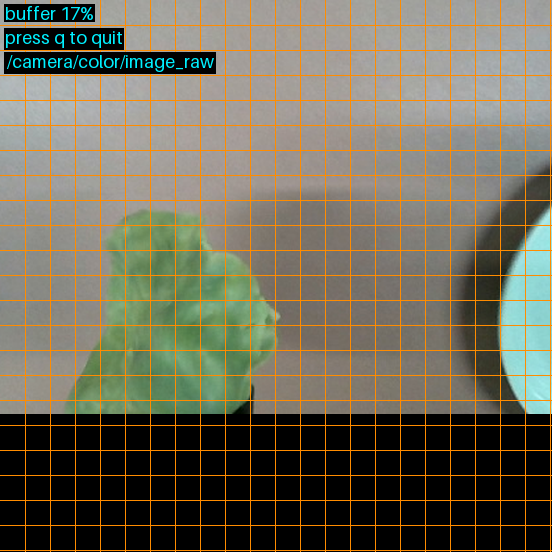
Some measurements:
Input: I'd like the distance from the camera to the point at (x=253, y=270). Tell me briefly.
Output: Somewhere near 30.8 cm.
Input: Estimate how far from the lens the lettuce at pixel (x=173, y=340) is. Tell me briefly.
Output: Around 12.3 cm.
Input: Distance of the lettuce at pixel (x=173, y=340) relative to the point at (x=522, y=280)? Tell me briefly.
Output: Best guess: 24.6 cm.
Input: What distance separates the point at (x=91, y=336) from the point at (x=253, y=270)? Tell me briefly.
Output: Looks like 10.9 cm.
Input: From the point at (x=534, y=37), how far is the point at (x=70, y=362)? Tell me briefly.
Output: 33.5 cm
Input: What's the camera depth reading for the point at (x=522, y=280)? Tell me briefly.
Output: Estimated at 30.1 cm.
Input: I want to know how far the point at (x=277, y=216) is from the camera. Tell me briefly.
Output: Estimated at 30.4 cm.
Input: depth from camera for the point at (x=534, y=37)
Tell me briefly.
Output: Close to 29.4 cm.
